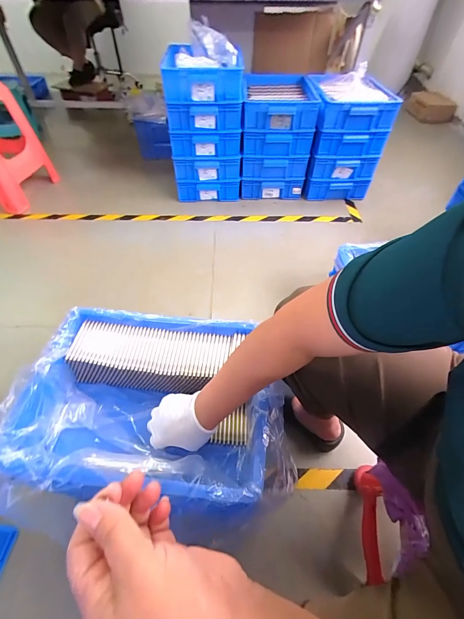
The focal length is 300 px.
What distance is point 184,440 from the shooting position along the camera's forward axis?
1.576ft

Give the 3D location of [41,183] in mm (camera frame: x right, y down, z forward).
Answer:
(-918, -607, 1435)

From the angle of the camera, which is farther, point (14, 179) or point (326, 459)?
point (14, 179)

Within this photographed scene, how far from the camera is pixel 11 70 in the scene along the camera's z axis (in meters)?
1.963

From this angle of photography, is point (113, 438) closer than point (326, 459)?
Yes

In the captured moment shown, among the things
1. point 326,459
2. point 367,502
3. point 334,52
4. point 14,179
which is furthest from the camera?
point 334,52

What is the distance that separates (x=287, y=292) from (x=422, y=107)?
189.9 centimetres

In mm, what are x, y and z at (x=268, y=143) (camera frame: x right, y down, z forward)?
(152, -687, 1229)

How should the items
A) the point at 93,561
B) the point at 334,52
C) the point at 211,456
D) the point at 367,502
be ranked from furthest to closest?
the point at 334,52
the point at 367,502
the point at 211,456
the point at 93,561

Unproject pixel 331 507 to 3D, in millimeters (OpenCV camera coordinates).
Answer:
(222, 439, 660)

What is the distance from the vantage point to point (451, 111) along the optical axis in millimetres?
1977

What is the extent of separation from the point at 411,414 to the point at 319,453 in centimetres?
39.1

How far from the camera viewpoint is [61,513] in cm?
46.1

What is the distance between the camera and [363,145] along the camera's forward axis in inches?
48.56

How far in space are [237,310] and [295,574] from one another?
70.8 cm

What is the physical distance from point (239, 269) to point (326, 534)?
83.5 centimetres

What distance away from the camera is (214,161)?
4.140ft

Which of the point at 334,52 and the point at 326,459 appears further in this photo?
the point at 334,52

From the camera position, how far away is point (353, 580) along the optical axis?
1.916 ft

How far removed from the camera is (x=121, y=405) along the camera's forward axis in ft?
1.923

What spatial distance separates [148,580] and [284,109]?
4.443ft

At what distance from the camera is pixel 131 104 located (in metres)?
1.593

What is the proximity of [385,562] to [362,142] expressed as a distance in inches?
53.91
